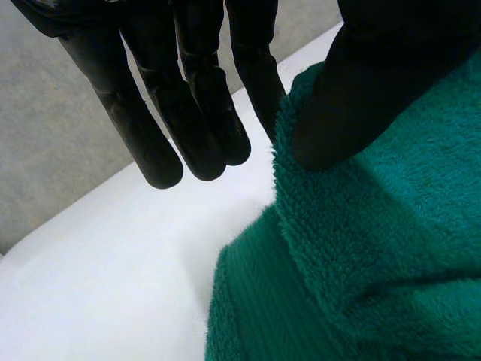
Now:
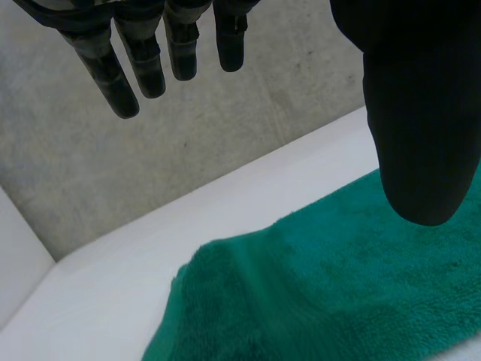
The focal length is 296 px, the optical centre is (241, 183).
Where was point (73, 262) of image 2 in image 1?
[22, 252]
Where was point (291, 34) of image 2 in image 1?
out of view
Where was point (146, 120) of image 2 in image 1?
[68, 97]
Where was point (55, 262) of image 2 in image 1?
[3, 254]
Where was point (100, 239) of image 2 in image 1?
[46, 224]
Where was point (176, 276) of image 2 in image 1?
hidden
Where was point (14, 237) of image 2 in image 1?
out of view
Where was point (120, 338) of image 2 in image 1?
[78, 319]
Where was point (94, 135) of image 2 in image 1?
[11, 120]
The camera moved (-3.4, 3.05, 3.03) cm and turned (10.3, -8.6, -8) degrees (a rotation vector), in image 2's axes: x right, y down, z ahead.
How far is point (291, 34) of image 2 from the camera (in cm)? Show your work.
In image 1: out of view, so can't triangulate
Estimated depth ≈ 65.6 cm
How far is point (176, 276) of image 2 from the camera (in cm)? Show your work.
In image 1: hidden, so can't triangulate
Estimated depth ≈ 32.4 cm
